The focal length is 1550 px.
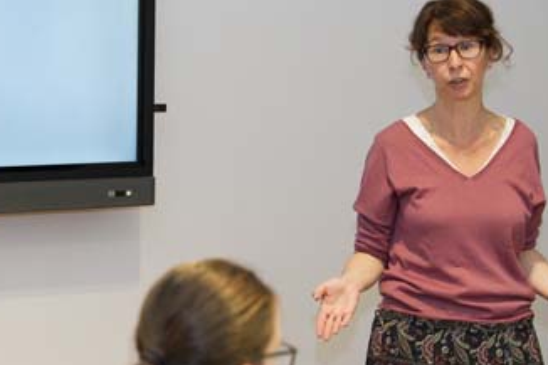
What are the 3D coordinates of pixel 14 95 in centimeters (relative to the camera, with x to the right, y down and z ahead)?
(-72, -24, 426)

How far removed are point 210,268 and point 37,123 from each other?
2412 millimetres

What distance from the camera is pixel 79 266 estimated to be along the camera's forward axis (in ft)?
14.9

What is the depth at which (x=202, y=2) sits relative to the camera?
463cm

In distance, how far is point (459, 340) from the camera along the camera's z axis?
3558 millimetres

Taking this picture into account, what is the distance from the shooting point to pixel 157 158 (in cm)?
460

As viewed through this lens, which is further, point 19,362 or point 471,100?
point 19,362

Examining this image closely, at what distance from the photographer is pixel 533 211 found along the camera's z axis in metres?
3.69

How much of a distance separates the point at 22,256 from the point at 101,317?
1.05ft

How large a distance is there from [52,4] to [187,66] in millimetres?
512

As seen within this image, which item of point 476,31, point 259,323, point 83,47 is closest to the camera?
point 259,323

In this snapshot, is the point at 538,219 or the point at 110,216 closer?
the point at 538,219

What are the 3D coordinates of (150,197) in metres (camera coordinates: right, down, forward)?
(-0.36, 0.04, 4.46)

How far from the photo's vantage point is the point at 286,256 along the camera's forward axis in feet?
15.9

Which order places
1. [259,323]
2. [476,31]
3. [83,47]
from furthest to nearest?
[83,47]
[476,31]
[259,323]

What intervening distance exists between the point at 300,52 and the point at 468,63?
1.34 m

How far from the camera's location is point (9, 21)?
13.9ft

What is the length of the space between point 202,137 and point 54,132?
0.53 meters

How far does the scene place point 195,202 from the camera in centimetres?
469

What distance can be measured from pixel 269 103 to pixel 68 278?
0.83 meters

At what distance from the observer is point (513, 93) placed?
205 inches

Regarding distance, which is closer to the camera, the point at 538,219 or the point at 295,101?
the point at 538,219

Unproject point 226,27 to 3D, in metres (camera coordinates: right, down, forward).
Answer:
(-0.14, -0.47, 4.67)
